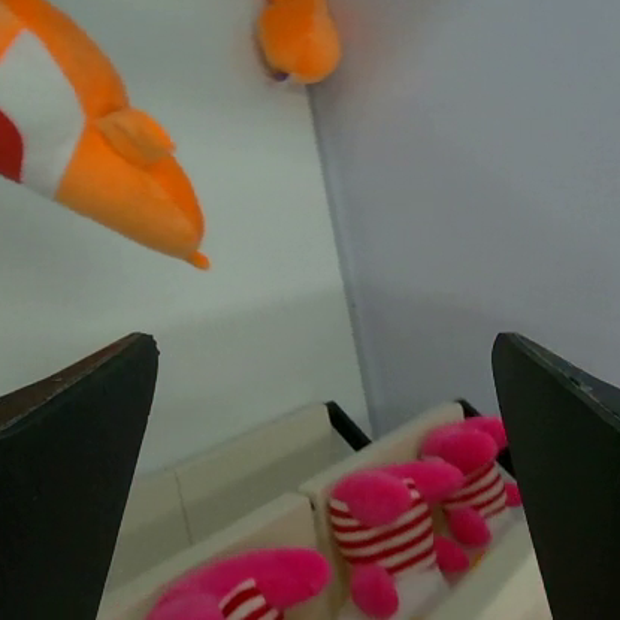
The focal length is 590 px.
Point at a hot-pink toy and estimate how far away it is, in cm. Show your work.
Pixel: (256, 583)
Edges: (172, 584), (326, 584)
Apparent size = 326 - 172 = 154 px
Real size ~ 9.2 cm
Depth = focal length * real size / apparent size = 590 * 9.2 / 154 = 35.2 cm
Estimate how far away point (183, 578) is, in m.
0.357
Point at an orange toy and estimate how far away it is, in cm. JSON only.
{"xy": [299, 44], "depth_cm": 78.5}
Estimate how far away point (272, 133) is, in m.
0.824
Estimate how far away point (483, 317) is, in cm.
76.2
